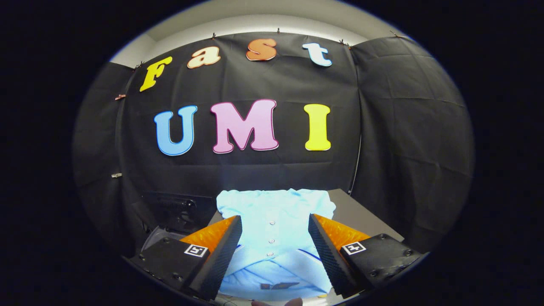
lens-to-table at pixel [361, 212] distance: 25.6 centimeters
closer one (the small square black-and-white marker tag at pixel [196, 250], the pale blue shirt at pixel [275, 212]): The small square black-and-white marker tag
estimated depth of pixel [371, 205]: 64.9 centimeters
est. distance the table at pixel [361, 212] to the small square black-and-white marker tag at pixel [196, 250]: 32.6 centimeters
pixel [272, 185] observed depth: 75.2 centimeters
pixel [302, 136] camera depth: 72.5 centimeters
